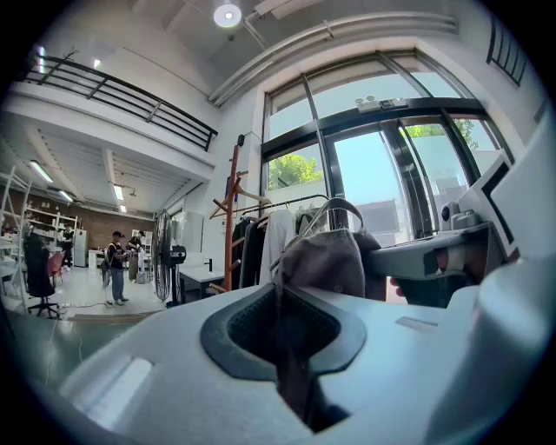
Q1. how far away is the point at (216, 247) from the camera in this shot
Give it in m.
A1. 1.752 metres

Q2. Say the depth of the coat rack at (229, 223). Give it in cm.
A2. 60.9 centimetres

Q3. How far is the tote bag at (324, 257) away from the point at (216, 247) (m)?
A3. 1.913 metres

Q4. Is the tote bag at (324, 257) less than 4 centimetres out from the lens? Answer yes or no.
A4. no

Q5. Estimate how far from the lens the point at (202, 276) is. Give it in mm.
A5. 1327 millimetres

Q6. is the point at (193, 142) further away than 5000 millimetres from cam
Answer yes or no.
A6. no

